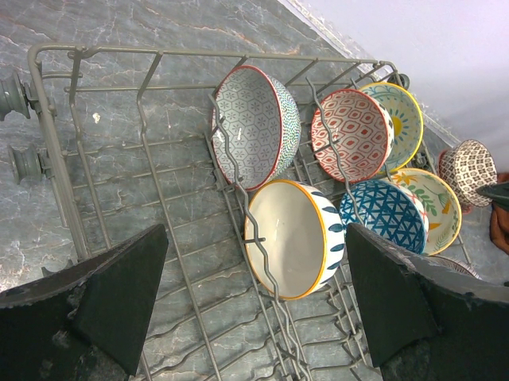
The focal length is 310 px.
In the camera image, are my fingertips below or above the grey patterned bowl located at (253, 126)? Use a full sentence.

The fingertips appear below the grey patterned bowl located at (253, 126) in the camera image.

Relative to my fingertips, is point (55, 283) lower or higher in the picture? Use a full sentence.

Point (55, 283) is lower in the picture.

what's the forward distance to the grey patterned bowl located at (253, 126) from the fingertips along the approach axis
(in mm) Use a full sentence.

The gripper's remaining advance to be level with the grey patterned bowl located at (253, 126) is 176 mm.

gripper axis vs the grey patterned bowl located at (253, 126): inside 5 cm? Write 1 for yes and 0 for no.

0

